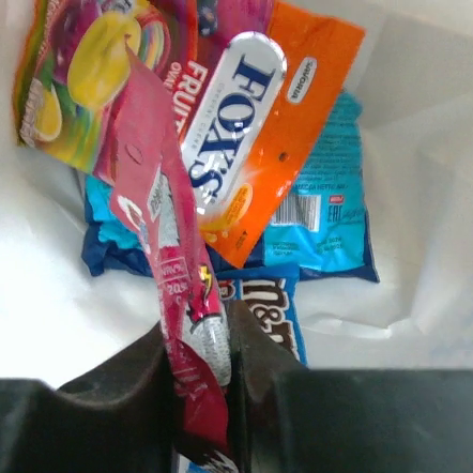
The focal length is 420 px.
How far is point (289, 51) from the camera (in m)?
0.208
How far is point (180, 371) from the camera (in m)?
0.095
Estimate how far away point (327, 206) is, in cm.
24.7
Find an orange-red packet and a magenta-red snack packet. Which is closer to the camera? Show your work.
Orange-red packet: at (254, 70), depth ≈ 21.0 cm
Magenta-red snack packet: at (151, 200), depth ≈ 9.5 cm
Depths: 9.5 < 21.0
Answer: magenta-red snack packet
